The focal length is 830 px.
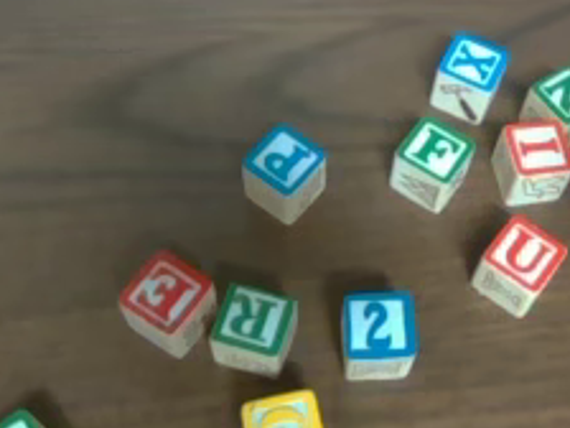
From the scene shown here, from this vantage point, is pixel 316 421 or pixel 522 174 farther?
pixel 522 174

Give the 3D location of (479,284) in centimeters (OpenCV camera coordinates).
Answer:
(9.3, 3.3, 38.5)

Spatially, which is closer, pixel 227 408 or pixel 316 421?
pixel 316 421

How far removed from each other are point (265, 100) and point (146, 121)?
0.205ft

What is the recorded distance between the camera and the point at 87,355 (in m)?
0.382

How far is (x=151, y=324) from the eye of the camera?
359 mm

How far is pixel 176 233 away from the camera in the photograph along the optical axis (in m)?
0.409

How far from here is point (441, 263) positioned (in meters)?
0.399

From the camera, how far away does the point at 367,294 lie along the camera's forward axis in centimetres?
36.0

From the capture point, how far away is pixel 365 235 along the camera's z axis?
407 mm

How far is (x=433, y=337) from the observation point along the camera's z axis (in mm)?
381

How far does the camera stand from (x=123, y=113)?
1.451 feet

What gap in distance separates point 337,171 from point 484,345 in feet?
0.377

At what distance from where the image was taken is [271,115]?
17.34 inches

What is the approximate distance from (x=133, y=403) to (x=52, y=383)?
3.7 centimetres

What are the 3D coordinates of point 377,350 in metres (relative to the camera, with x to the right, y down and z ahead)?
(0.040, 0.057, 0.348)

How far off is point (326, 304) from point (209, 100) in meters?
0.130

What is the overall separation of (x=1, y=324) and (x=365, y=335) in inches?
6.48

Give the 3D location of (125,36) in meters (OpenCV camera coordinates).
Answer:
(-0.085, -0.097, 0.466)

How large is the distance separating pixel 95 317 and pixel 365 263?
0.415 ft
